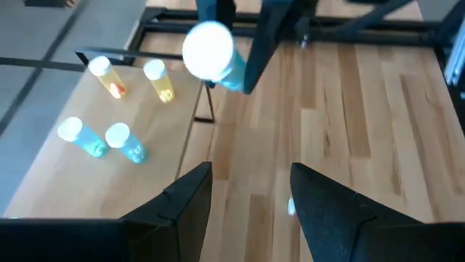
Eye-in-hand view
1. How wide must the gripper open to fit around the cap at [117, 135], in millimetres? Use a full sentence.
The true width of the cap at [117, 135] is 28 mm.
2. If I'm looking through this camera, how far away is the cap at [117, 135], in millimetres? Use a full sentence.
As far as I can tell, the cap at [117, 135] is 254 mm from the camera.
